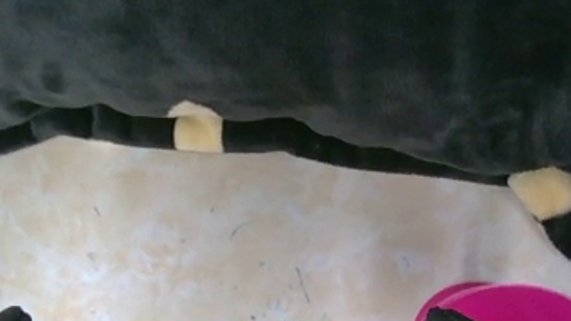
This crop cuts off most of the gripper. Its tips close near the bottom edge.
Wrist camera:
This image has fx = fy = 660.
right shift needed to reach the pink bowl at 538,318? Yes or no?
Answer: Yes.
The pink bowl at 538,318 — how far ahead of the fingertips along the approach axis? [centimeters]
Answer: 4.8
